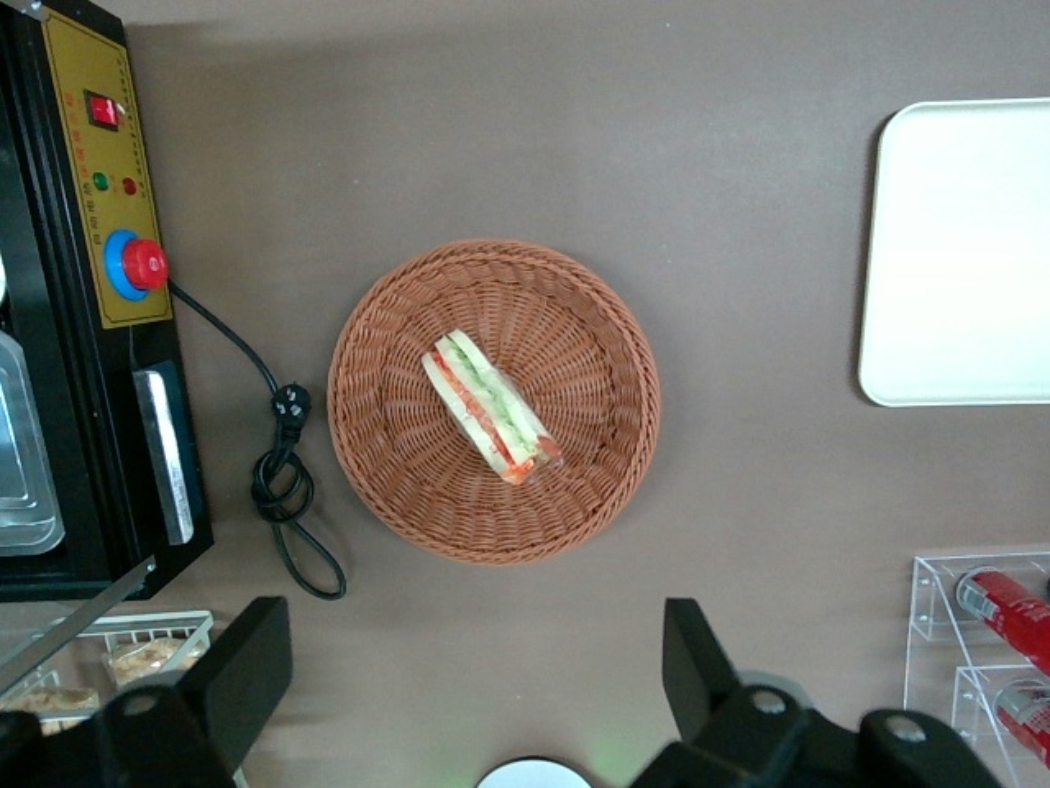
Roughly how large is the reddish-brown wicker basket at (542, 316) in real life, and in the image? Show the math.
True size: about 28.9 cm
Opposite edges: (328, 402), (658, 402)
Size in pixels = 658 - 328 = 330 px
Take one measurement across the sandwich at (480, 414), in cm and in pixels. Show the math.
True size: about 5.2 cm
Opposite edges: (463, 428), (513, 389)
Size in pixels = sqrt((513 - 463)^2 + (428 - 389)^2) = 63 px
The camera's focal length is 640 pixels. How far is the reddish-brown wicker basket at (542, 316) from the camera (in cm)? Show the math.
Depth = focal length * true size / size in pixels = 640 * 28.9 / 330 = 56.0 cm
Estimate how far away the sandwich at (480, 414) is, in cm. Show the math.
Depth = focal length * true size / size in pixels = 640 * 5.2 / 63 = 52.8 cm
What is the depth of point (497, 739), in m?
0.702
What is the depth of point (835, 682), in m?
0.674
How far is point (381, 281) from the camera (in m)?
0.536
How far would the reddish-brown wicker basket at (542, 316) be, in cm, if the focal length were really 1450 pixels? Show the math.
Depth = focal length * true size / size in pixels = 1450 * 28.9 / 330 = 127.0 cm
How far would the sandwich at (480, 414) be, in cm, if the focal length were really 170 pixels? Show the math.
Depth = focal length * true size / size in pixels = 170 * 5.2 / 63 = 14.0 cm
